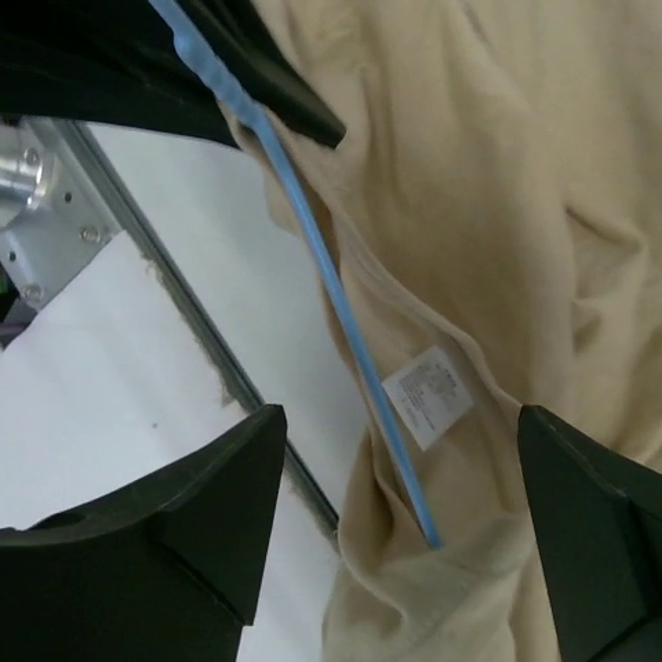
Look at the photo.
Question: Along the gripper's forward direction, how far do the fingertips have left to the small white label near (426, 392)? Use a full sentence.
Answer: The gripper's remaining advance to be level with the small white label near (426, 392) is 4.9 cm.

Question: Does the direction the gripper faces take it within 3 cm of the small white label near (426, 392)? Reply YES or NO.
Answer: NO

